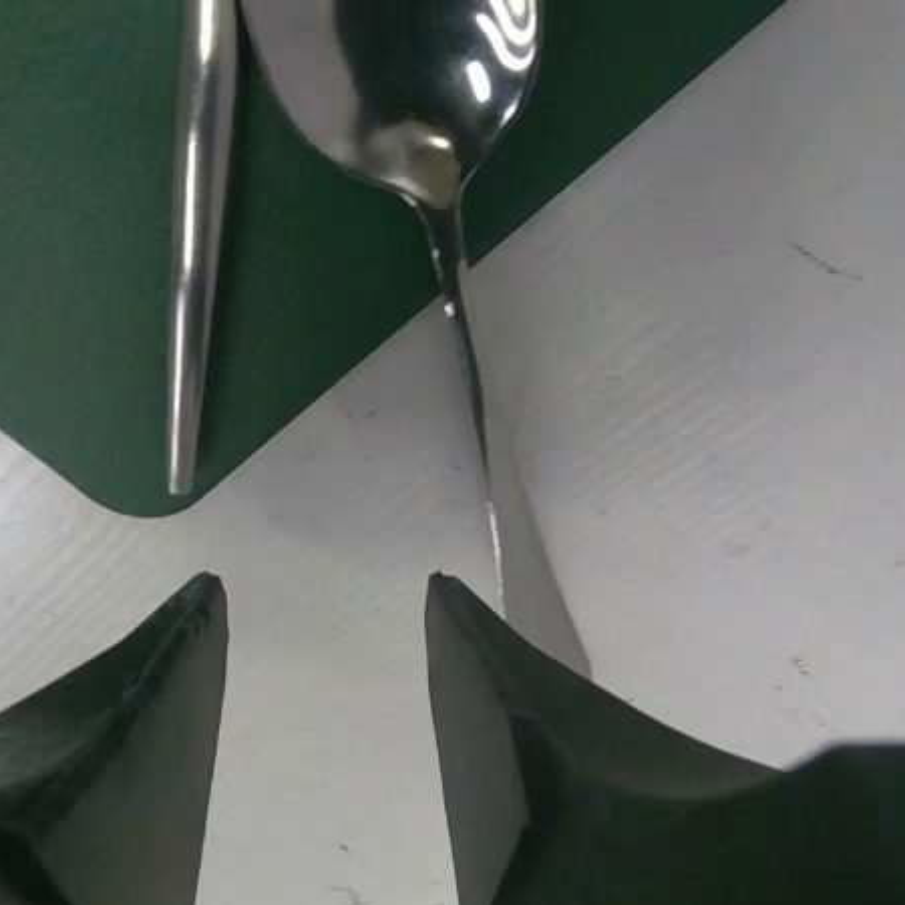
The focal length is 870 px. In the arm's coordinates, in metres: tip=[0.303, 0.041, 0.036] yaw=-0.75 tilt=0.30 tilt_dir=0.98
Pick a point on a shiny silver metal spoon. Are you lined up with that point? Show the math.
Shiny silver metal spoon: at (399, 75)
Where the gripper would land: (332, 517)
Gap right in the picture ≈ 0.011 m
Gap up in the picture ≈ 0.080 m
Picture right, in the arm's axes = (cos(yaw), sin(yaw)) = (cos(-0.75), sin(-0.75)) = (0.732, -0.682)
Picture up, in the arm's axes = (-sin(yaw), cos(yaw)) = (0.682, 0.732)
Move = gap right · picture right + gap up · picture up = 0.011 · (0.732, -0.682) + 0.080 · (0.682, 0.732) = (0.063, 0.051) m
Target = tip + move = (0.303, 0.041) + (0.063, 0.051) = (0.366, 0.092) m
Length of the move = √(0.063² + 0.051²) = 0.081 m
Lined up (within 0.02 m)? 0.081 ≥ 0.02, so no
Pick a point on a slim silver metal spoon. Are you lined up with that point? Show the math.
Slim silver metal spoon: at (198, 141)
Where the gripper would land: (332, 517)
Gap right in the picture ≈ -0.019 m
Gap up in the picture ≈ 0.070 m
Picture right, in the arm's axes = (cos(yaw), sin(yaw)) = (cos(-0.75), sin(-0.75)) = (0.732, -0.682)
Picture up, in the arm's axes = (-sin(yaw), cos(yaw)) = (0.682, 0.732)
Move = gap right · picture right + gap up · picture up = -0.019 · (0.732, -0.682) + 0.070 · (0.682, 0.732) = (0.034, 0.064) m
Target = tip + move = (0.303, 0.041) + (0.034, 0.064) = (0.337, 0.105) m
Length of the move = √(0.034² + 0.064²) = 0.072 m
Lined up (within 0.02 m)? 0.072 ≥ 0.02, so no
